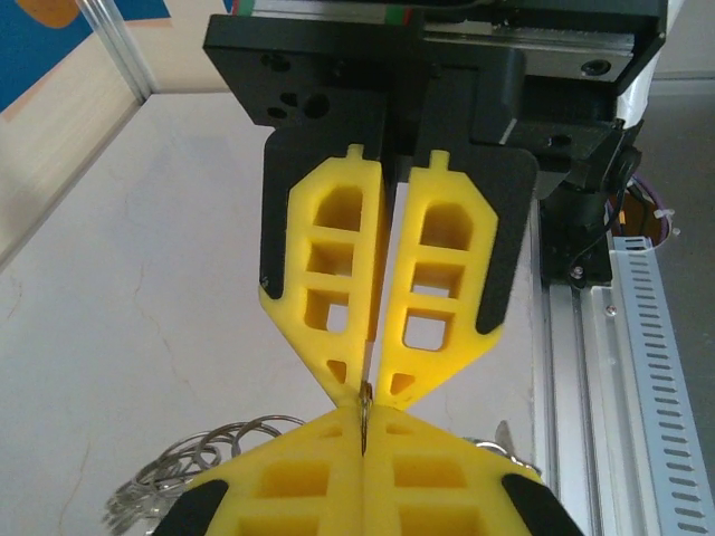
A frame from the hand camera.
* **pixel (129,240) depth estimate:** 61.4 cm
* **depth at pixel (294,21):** 9.7 cm
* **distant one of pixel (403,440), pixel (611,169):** Pixel (611,169)
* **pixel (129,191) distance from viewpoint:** 68.5 cm
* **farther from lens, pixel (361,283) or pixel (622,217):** Pixel (622,217)
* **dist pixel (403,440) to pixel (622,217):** 53.1 cm
